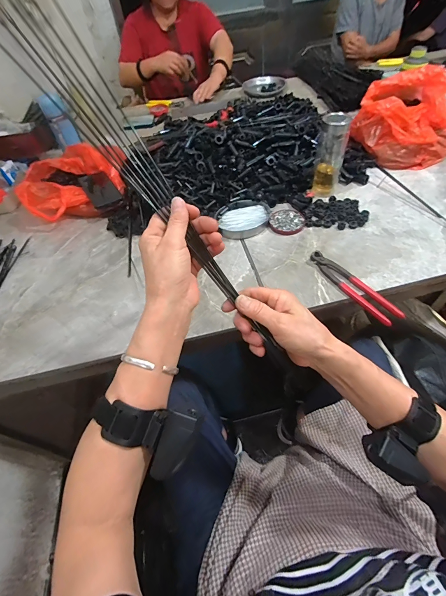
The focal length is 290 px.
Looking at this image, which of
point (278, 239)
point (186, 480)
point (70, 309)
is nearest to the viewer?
point (186, 480)

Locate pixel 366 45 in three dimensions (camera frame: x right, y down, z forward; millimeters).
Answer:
(727, -1277, 1479)

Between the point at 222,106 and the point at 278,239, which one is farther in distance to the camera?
the point at 222,106

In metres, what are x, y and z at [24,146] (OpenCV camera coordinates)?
(-0.603, -0.458, 0.887)

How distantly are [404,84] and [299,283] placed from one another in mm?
669

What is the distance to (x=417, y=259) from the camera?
58.9 centimetres

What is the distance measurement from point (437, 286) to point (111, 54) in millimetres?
1966

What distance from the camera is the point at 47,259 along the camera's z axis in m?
0.685

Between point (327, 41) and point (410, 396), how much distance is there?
2233 mm

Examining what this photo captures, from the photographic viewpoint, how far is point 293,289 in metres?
0.578

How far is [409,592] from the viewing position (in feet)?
0.816

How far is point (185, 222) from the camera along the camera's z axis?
31.6cm

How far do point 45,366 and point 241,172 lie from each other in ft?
2.010

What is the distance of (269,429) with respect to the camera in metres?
1.037

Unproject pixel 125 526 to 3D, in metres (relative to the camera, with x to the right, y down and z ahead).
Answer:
(-0.090, 0.211, 0.269)

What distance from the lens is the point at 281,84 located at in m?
1.209

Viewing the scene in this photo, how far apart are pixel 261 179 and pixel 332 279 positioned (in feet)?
1.130

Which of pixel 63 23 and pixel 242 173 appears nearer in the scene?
pixel 242 173

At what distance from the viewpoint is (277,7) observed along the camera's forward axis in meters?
1.702

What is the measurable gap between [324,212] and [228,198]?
23.3 centimetres

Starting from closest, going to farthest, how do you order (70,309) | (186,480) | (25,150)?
(186,480) → (70,309) → (25,150)

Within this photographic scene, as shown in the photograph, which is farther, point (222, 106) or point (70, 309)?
point (222, 106)

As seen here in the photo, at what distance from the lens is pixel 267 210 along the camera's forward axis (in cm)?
71.6
